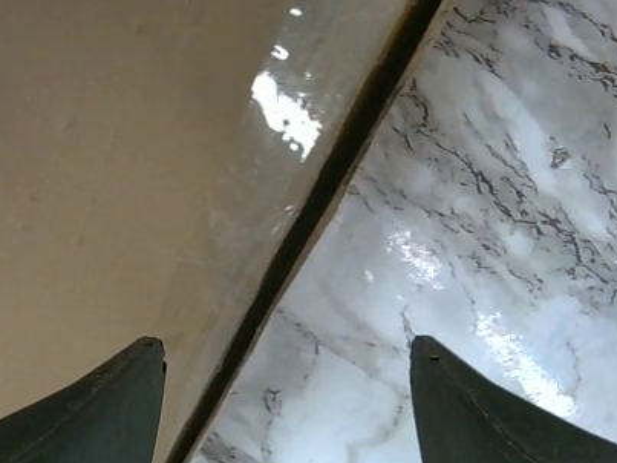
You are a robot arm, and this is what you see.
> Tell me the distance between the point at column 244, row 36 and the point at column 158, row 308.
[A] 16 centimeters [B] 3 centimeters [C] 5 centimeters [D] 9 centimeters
[D]
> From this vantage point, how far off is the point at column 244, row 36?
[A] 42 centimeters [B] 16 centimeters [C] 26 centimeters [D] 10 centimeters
[B]
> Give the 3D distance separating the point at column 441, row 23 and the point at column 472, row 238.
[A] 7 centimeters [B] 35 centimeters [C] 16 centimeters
[A]
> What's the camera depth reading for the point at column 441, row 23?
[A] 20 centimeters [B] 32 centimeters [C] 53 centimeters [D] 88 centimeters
[A]
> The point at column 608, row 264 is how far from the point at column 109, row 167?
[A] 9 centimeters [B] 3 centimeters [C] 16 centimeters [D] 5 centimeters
[C]
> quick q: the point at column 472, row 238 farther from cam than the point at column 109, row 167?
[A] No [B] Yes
[B]
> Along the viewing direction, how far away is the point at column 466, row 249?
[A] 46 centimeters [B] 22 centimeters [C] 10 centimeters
[B]
